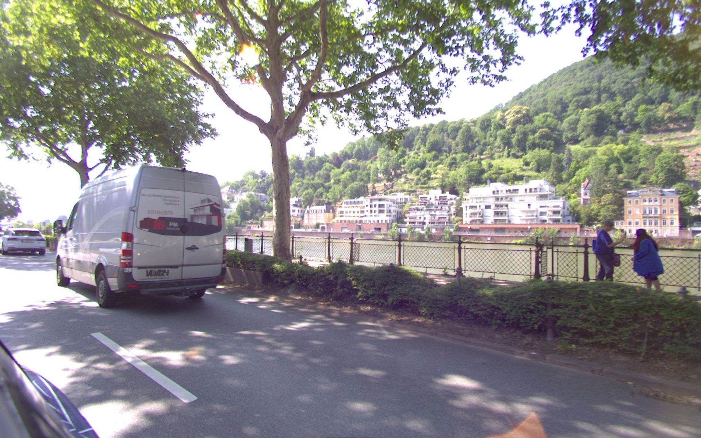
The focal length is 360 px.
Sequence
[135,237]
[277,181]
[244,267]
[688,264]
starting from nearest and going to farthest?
[135,237] < [244,267] < [688,264] < [277,181]

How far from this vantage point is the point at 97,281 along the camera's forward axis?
22.5ft

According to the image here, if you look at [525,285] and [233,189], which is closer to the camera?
[233,189]

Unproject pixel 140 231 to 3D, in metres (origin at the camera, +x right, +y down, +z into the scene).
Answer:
(-3.14, 0.20, 5.59)

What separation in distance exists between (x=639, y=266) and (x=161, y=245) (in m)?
10.5

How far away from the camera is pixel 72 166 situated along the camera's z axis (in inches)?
1104

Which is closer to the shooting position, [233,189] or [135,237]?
[135,237]

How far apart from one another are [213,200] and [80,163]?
1075 inches

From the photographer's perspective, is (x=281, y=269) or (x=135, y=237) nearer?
(x=135, y=237)

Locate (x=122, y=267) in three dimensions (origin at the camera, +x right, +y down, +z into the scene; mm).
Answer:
(-3697, 804, 6038)

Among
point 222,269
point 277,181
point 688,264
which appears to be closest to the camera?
point 222,269

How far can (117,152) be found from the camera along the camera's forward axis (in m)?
26.6

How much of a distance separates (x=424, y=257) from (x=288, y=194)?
5115 millimetres

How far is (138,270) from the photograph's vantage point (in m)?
5.64

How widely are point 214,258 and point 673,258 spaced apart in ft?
34.1

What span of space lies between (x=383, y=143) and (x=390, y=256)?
25.8ft

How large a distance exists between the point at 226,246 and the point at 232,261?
11.7 inches

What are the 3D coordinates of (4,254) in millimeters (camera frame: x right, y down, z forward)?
(-17630, 1877, 18886)

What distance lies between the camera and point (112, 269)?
257 inches

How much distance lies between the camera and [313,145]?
20.2 meters

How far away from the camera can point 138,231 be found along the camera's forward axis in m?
5.63

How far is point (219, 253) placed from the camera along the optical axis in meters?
6.42

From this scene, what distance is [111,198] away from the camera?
6.78 meters
